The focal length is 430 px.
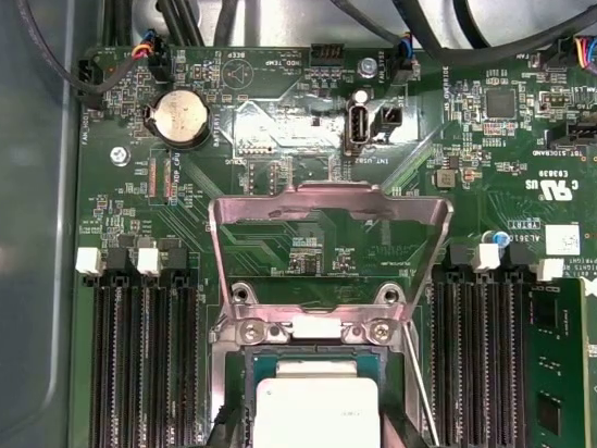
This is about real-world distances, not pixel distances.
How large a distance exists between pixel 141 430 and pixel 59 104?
123 millimetres

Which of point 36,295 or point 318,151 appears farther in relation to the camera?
point 318,151

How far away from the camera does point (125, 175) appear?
0.538 ft

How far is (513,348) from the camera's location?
0.516 ft

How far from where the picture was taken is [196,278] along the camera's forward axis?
160mm

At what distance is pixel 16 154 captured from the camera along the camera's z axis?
13.0 cm

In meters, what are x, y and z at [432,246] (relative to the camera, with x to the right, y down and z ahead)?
(0.051, 0.009, 0.165)

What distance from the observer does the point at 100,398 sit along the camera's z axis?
0.501 ft

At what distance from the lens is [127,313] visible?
0.507 ft

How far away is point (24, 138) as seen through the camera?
0.135 metres

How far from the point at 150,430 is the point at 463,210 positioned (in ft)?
0.470

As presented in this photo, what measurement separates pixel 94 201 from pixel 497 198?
0.509 feet

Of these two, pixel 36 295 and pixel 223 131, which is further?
pixel 223 131

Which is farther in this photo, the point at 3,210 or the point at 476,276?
the point at 476,276

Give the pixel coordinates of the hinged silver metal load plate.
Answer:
(331, 207)

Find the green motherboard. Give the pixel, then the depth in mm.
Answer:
(299,137), 168 mm

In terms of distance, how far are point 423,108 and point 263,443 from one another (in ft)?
0.453

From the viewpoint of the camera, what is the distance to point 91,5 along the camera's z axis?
0.584 feet

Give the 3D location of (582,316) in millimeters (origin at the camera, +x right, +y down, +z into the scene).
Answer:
(86, 28, 131)
